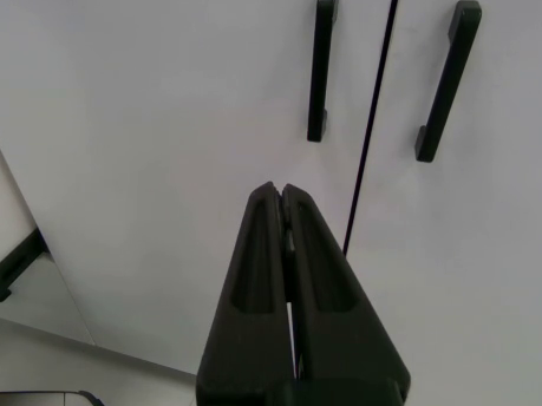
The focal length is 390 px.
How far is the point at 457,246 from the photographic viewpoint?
0.360 m

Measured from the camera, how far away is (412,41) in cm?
26.0

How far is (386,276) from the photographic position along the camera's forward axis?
0.404 metres

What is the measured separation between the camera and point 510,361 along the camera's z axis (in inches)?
17.54

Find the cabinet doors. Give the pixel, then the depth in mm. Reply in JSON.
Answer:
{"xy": [172, 112], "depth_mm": 329}

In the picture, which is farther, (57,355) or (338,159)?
(57,355)

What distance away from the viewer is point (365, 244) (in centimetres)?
38.2

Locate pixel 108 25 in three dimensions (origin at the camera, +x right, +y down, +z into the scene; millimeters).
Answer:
(-124, -135, 285)

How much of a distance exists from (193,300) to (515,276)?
36.6cm

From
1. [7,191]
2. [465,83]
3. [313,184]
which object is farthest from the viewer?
[7,191]

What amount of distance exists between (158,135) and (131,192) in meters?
0.089

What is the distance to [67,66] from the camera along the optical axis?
31.6 centimetres

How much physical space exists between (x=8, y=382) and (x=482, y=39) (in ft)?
2.743

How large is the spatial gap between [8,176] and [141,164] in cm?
20.0

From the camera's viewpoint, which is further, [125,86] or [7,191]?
[7,191]

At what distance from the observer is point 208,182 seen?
1.219ft

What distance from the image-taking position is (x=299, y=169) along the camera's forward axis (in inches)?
13.39

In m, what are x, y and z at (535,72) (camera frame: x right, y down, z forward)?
(0.172, -0.085, 0.257)
